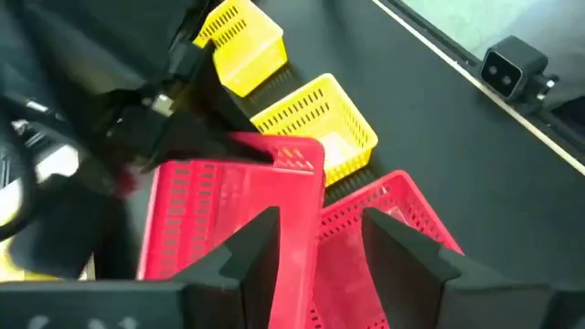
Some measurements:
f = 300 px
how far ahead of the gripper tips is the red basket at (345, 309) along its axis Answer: 126mm
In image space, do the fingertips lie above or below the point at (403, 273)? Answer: above
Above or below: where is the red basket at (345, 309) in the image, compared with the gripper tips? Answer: below
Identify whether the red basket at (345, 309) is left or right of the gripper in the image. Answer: right
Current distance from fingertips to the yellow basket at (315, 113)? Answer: 277mm
